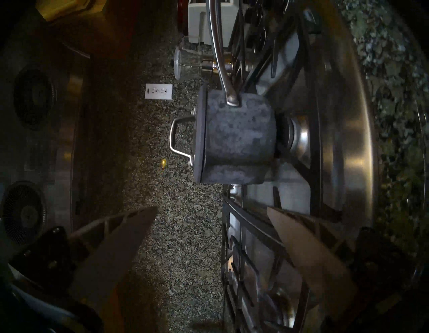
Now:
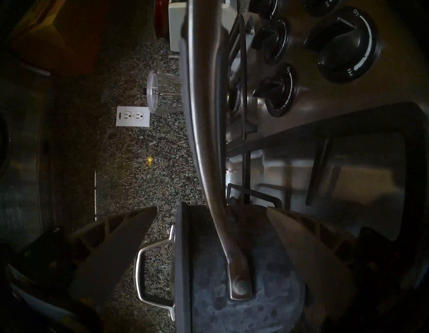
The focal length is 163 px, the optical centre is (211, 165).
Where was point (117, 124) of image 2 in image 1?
[146, 97]
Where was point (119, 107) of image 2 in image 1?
[147, 84]
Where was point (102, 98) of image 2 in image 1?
[134, 78]
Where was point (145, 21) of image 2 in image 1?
[167, 20]
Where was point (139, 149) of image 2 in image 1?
[162, 117]
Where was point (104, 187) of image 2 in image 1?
[133, 146]
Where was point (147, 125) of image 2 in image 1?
[170, 98]
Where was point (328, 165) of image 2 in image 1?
[280, 58]
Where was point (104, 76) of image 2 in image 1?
[136, 61]
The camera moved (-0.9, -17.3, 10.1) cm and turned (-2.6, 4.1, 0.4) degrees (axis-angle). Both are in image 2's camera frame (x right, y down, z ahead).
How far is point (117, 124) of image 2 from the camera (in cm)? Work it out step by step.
Same point in image 1: (146, 97)
Lens distortion: too large to triangulate
Depth ~ 51.4 cm
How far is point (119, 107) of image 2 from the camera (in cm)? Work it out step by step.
Same point in image 1: (147, 84)
Lens distortion: too large to triangulate
Depth ~ 51.5 cm
